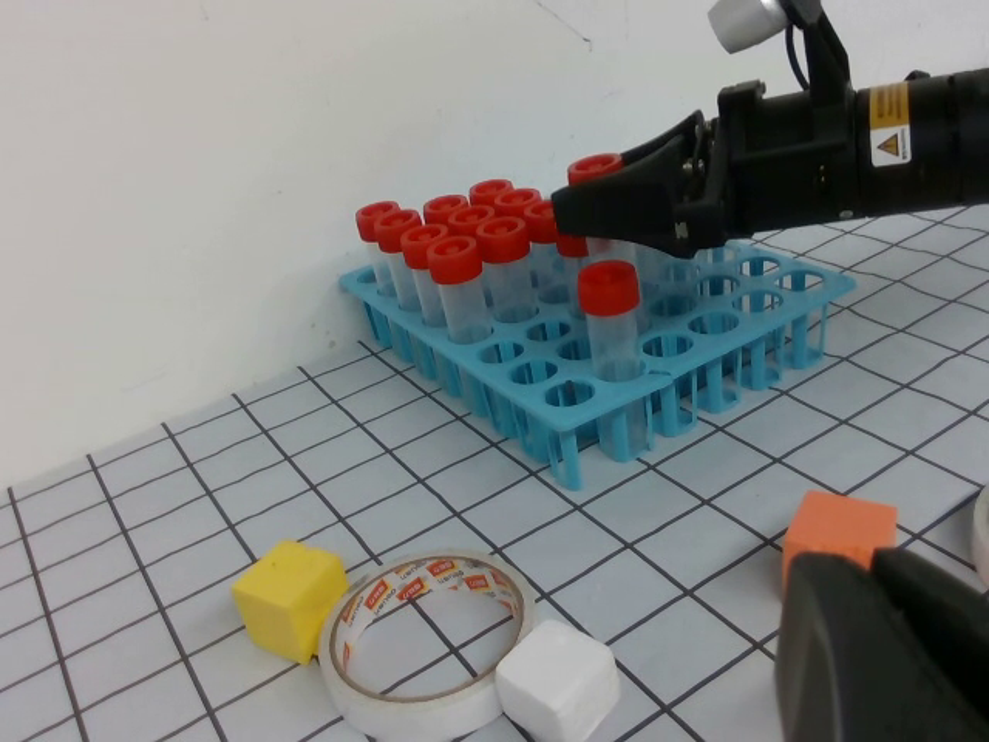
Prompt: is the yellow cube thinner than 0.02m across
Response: No

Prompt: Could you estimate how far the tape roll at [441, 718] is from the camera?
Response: The camera depth at the tape roll at [441, 718] is 0.356m.

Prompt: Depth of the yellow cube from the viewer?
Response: The camera is separated from the yellow cube by 0.397m.

